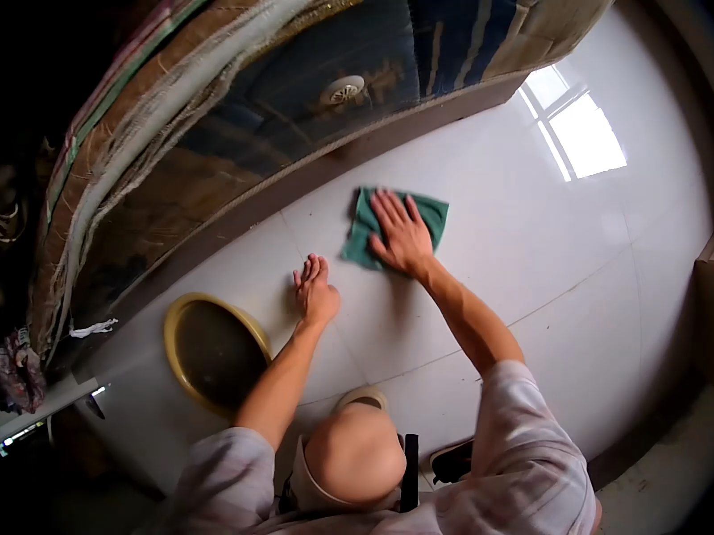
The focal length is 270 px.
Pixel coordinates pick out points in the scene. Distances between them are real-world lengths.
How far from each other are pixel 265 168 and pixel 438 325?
0.478 metres

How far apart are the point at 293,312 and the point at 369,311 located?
0.591ft

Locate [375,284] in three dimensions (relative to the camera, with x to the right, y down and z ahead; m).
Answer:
(0.039, 0.036, 0.570)

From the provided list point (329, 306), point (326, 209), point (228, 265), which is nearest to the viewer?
point (329, 306)

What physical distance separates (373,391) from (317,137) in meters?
0.556

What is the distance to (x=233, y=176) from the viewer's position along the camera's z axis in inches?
9.93

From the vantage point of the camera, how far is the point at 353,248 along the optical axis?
0.567 meters

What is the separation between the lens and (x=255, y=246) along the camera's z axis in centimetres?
61.6

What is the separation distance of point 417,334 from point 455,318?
0.176 m

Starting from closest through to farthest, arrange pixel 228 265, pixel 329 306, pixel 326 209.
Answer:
pixel 329 306, pixel 326 209, pixel 228 265

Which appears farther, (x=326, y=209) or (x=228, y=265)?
(x=228, y=265)

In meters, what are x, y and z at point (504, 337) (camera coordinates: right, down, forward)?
(0.216, 0.104, 0.350)

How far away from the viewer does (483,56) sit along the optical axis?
0.185m

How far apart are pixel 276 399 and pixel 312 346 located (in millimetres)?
121

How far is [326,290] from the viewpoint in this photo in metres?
0.513

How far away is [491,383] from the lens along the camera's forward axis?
308 millimetres

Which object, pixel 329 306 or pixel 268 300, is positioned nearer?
pixel 329 306

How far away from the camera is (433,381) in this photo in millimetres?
594

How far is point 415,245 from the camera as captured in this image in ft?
1.673

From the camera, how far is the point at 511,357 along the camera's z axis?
33.2 cm

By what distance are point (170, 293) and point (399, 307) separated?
663 mm

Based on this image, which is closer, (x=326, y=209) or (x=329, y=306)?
(x=329, y=306)

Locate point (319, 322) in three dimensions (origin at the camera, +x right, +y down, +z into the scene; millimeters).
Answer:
(-66, 98, 476)
